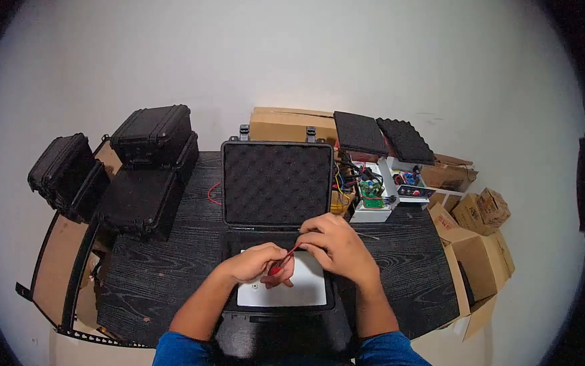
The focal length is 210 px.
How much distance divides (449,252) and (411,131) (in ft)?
1.74

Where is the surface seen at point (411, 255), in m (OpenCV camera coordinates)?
(0.416, 0.249, 0.594)

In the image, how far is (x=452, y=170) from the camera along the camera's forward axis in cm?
138.2

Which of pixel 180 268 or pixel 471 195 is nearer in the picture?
pixel 180 268

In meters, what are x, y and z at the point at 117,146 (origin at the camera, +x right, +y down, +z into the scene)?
(-0.581, -0.126, 0.492)

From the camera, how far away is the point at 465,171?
1.42m

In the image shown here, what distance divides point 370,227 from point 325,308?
0.34 meters

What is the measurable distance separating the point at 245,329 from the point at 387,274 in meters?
0.44

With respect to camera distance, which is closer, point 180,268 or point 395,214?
point 180,268

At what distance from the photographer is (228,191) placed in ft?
1.61

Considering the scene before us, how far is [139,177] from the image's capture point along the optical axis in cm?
54.5

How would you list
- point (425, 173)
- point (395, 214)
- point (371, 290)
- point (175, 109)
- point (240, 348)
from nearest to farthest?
point (371, 290), point (240, 348), point (175, 109), point (395, 214), point (425, 173)

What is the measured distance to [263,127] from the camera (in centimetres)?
102.8

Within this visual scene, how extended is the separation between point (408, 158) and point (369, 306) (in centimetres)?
54.5

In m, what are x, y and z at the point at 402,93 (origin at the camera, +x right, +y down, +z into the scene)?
(1.325, -1.057, 2.011)

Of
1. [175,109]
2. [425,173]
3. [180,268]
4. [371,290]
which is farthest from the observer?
[425,173]

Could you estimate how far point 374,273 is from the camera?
1.081ft

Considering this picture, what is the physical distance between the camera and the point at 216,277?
310mm

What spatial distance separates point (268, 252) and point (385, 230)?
50.3 centimetres

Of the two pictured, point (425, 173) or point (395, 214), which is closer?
point (395, 214)

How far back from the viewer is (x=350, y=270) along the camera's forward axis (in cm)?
31.6

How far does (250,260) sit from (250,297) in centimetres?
17.2

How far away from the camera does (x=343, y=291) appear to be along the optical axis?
0.42 meters
